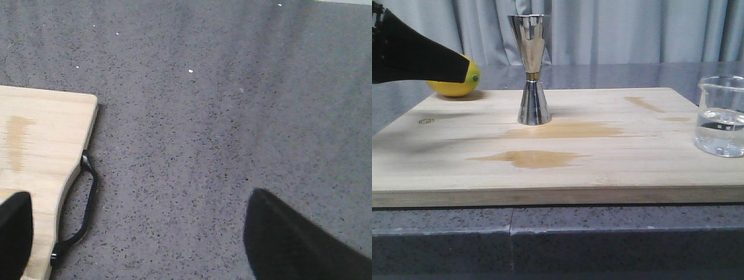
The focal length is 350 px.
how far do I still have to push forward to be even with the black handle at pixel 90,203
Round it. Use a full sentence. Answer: In the pointing direction, the distance still to close between the jaws and the black handle at pixel 90,203 is 17 cm.
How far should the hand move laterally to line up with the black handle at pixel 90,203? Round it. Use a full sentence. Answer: Measured left/right from the fingertips, the black handle at pixel 90,203 sits 5 cm left.
